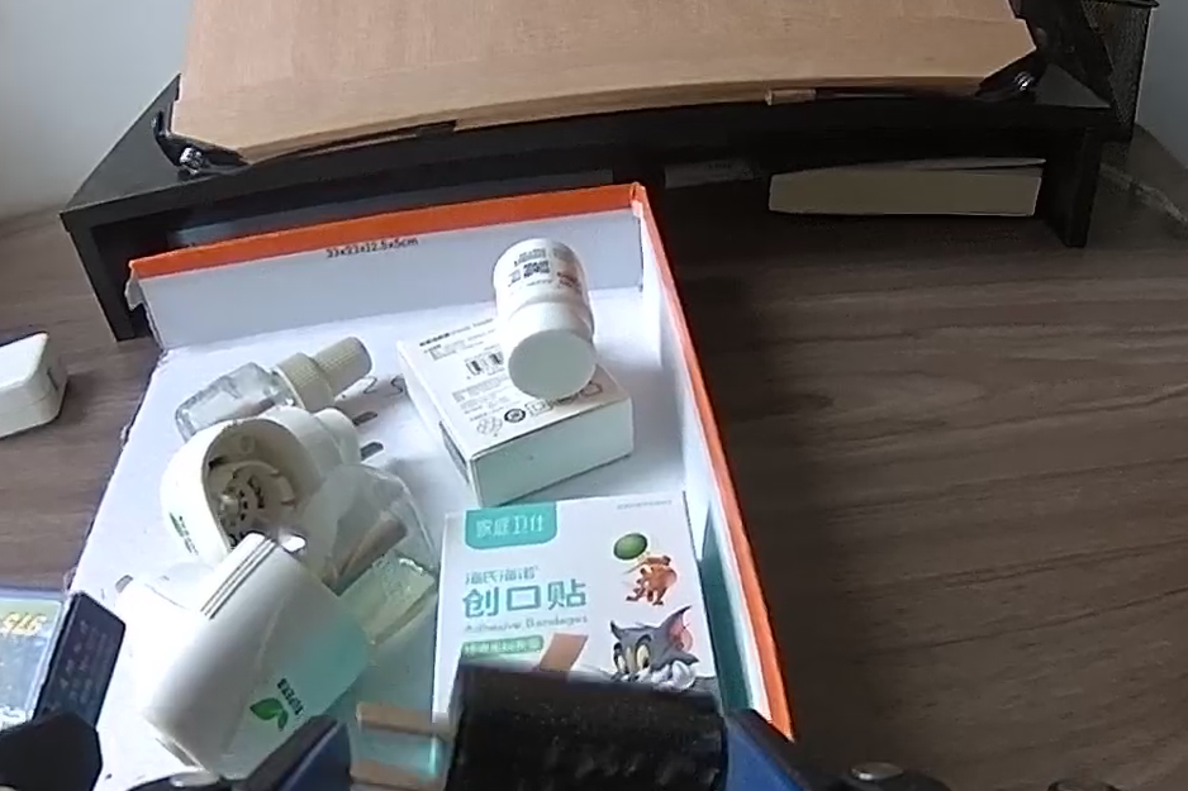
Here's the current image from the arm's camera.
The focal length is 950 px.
**will need to grip the white bottle located at (536, 279), how wide is it
a: 3.1 centimeters
b: 5.0 centimeters**
a: 3.1 centimeters

**distance from camera to the white bottle located at (536, 279)?
a: 30.3 centimeters
b: 14.3 centimeters**
a: 30.3 centimeters

